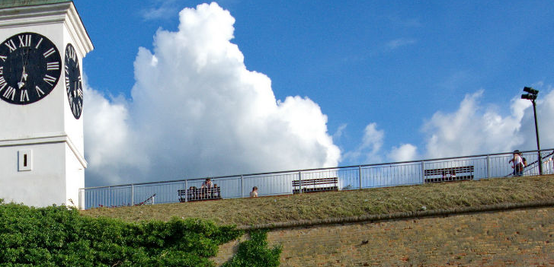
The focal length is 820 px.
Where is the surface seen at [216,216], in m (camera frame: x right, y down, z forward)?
(-1.63, 2.20, 21.97)

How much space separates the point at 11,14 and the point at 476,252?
1570 cm

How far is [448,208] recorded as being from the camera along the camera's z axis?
820 inches

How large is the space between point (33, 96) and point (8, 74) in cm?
115

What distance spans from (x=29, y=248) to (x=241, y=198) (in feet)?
20.0

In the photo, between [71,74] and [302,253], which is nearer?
[302,253]

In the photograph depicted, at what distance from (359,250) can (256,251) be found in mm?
2577

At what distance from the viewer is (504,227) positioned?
2044cm

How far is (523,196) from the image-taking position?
68.5 feet

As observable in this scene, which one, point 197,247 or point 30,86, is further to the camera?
point 30,86

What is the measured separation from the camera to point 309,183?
2411cm

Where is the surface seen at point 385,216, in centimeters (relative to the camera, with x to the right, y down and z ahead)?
(277, 210, 2095)

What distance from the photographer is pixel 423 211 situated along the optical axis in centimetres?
2084

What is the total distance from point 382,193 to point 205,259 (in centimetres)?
527

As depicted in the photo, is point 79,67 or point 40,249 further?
point 79,67

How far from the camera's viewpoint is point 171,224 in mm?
20601

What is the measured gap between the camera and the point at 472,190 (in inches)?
855

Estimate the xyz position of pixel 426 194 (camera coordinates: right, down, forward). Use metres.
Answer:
(3.96, 1.61, 21.81)

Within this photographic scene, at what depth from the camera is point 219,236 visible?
20.8 m

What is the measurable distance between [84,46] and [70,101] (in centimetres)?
337

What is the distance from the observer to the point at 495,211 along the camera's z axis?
67.9 feet
